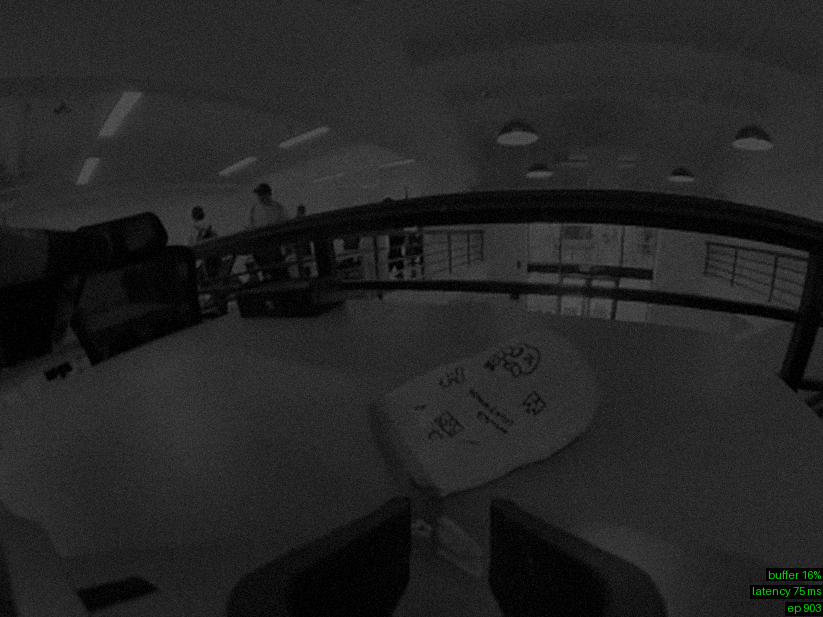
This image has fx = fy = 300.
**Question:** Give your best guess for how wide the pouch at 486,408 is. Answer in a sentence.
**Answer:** A grasp on the pouch at 486,408 requires a jaw opening of about 106 mm.

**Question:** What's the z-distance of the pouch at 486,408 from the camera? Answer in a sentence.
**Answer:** The distance between the camera and the pouch at 486,408 comes out to 246 mm.

